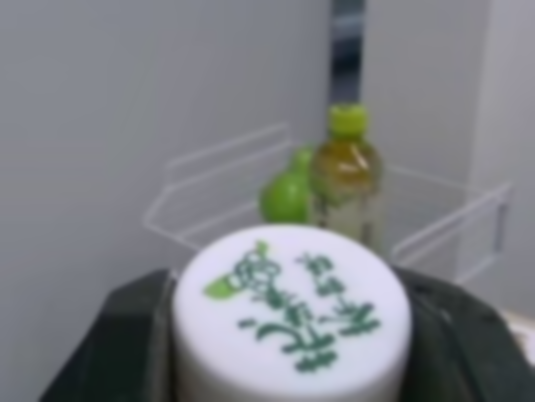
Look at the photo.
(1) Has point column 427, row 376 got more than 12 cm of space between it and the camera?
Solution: no
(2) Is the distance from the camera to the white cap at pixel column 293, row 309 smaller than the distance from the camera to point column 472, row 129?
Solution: yes
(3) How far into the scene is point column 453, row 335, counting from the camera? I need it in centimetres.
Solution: approx. 7.7 cm
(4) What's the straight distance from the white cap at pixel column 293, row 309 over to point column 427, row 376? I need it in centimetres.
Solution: approx. 1.8 cm
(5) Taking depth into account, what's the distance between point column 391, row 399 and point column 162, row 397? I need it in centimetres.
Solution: approx. 2.7 cm
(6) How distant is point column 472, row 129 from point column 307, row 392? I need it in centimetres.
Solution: approx. 94.4 cm
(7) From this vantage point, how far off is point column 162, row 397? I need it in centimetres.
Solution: approx. 7.5 cm
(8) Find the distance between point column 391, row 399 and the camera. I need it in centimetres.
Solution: approx. 8.2 cm
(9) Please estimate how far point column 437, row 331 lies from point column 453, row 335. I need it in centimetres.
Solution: approx. 0.2 cm
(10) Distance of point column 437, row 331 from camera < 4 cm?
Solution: no
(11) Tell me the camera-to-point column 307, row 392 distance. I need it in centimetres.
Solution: approx. 7.5 cm
